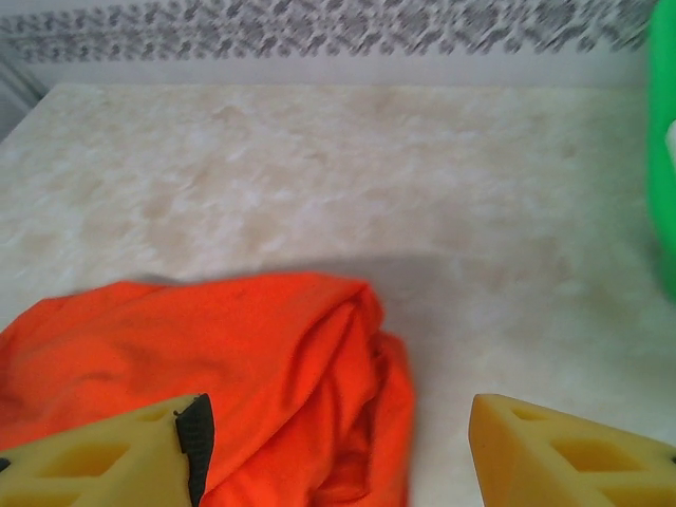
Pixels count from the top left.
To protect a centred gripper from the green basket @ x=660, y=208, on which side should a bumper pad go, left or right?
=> right
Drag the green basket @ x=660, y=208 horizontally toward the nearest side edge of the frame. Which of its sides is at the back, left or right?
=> left
